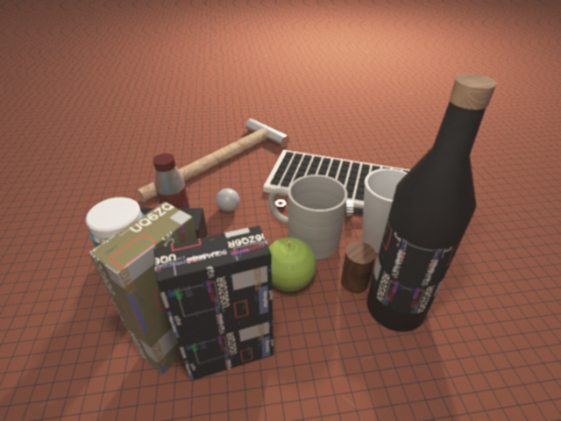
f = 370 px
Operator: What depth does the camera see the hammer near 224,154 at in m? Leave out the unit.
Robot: 0.725
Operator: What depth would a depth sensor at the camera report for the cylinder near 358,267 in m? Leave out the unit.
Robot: 0.463
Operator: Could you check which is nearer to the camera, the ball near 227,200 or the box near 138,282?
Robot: box
